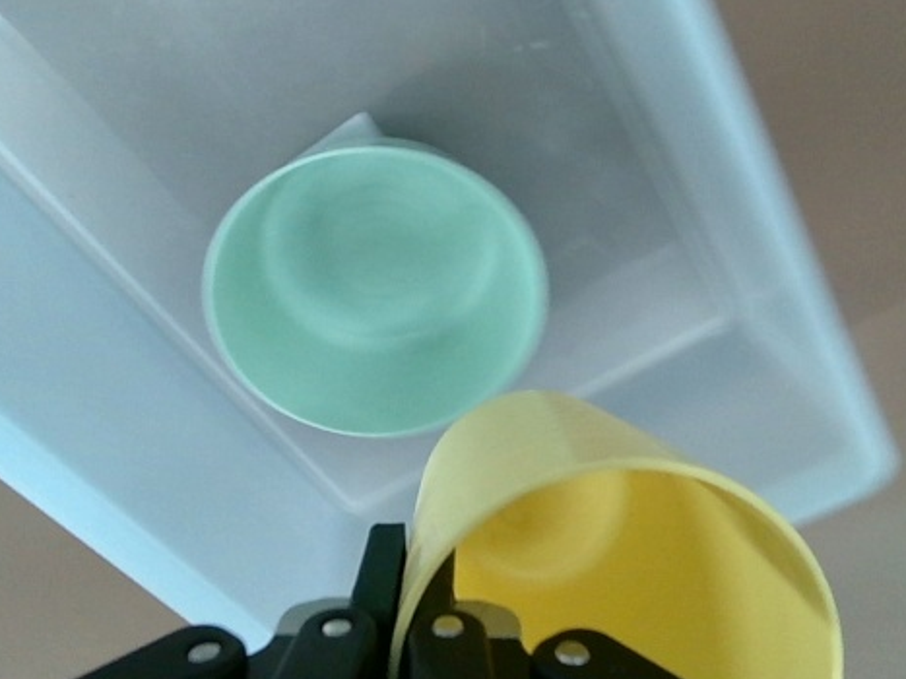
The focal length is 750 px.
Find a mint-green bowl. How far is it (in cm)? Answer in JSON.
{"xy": [377, 276], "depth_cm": 31.8}
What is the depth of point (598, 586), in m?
0.199
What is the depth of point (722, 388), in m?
0.318
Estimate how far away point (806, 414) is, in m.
0.285
